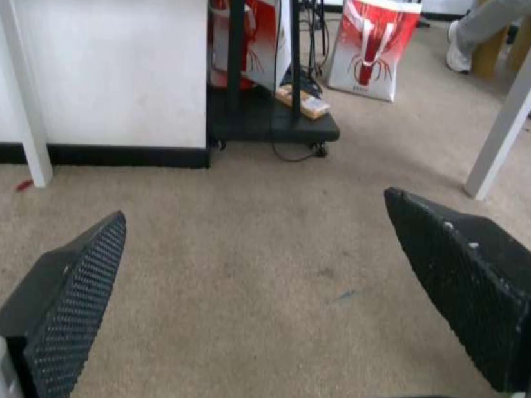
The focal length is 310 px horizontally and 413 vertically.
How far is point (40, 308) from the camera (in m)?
0.073
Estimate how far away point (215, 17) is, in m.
1.007
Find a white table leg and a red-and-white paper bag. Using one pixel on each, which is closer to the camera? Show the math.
White table leg: pixel (522, 96), depth ≈ 77.9 cm
Red-and-white paper bag: pixel (376, 29), depth ≈ 127.3 cm
Comparison: 77.9 < 127.3
Closer to the camera: white table leg
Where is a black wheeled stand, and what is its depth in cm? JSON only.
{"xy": [240, 115], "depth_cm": 99.1}
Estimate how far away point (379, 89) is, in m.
1.362
